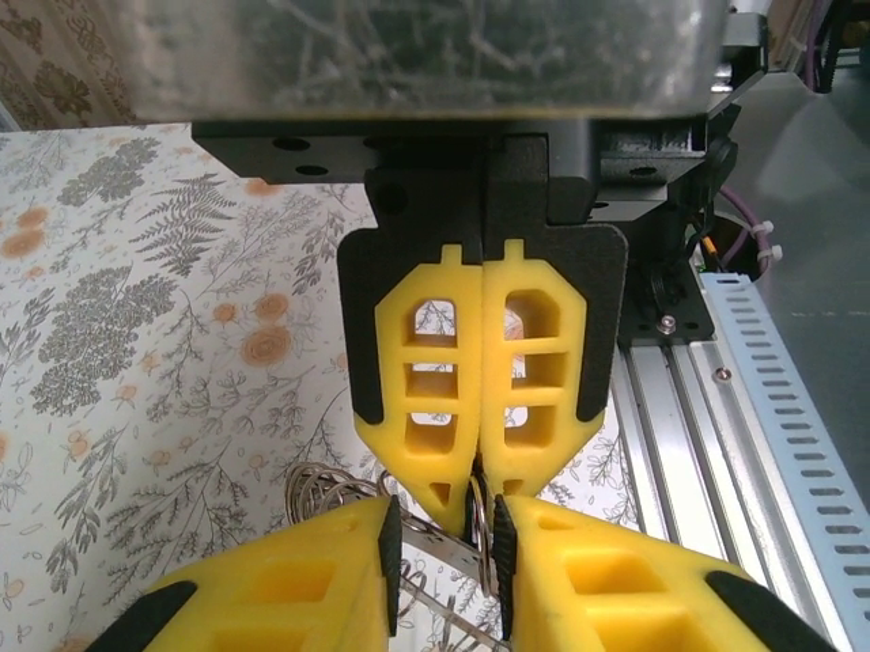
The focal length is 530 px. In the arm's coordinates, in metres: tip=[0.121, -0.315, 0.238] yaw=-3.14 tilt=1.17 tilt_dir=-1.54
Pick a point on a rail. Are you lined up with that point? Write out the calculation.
Rail: pixel (736, 419)
Spot straight below the gripper: (459, 566)
Offset right in the picture ≈ 0.173 m
Offset up in the picture ≈ 0.146 m
Picture right, in the arm's axes = (cos(yaw), sin(yaw)) = (cos(-3.14), sin(-3.14)) = (-1.000, -0.002)
Picture up, in the arm's axes = (-sin(yaw), cos(yaw)) = (0.002, -1.000)
Move = offset right × picture right + offset up × picture up = 0.173 × (-1.000, -0.002) + 0.146 × (0.002, -1.000) = (-0.173, -0.146) m
New position = tip + move = (0.121, -0.315) + (-0.173, -0.146) = (-0.052, -0.461) m
Length of the move = √((-0.173)² + (-0.146)²) = 0.226 m
Lined up (within 0.02 m)? 0.226 ≥ 0.02, so no
